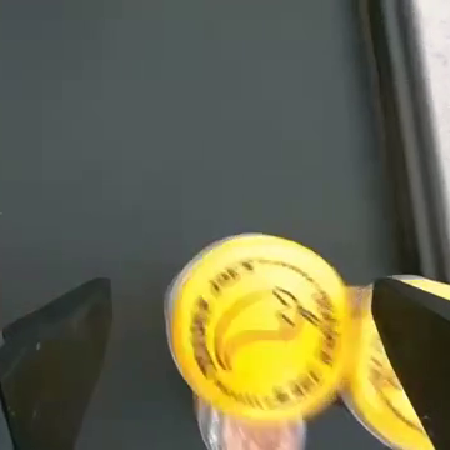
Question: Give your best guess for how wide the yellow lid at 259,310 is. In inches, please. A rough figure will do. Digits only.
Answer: 2

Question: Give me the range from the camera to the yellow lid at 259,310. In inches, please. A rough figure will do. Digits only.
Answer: 4

